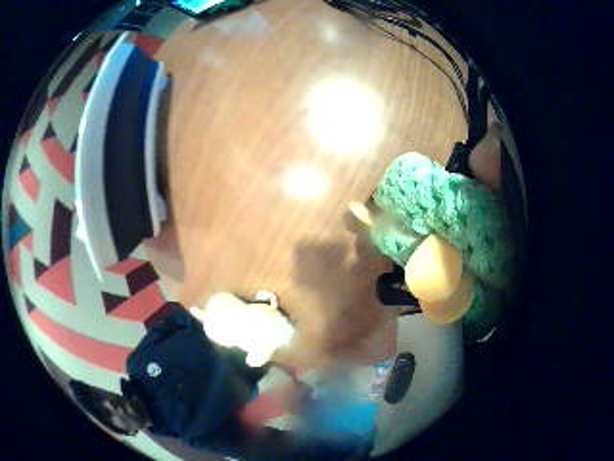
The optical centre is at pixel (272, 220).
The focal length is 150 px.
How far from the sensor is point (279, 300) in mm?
157

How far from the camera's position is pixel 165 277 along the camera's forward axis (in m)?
0.253

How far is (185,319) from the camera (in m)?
0.445

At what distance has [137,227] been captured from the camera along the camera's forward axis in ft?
0.483

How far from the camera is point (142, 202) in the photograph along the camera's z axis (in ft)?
0.497
